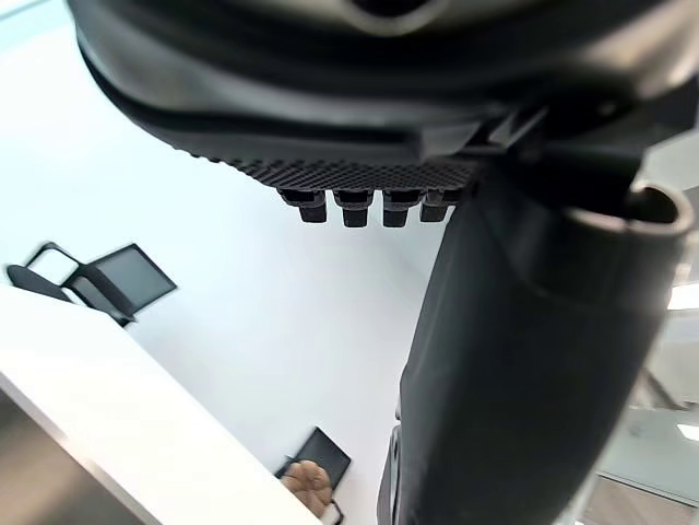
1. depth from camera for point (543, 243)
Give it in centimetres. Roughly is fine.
5 cm
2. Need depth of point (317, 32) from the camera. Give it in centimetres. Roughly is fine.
4 cm
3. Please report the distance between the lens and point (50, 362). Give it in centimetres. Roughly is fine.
48 cm
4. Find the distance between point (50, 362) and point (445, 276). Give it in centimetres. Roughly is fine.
65 cm
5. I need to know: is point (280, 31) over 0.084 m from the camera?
no
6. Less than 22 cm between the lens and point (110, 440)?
no
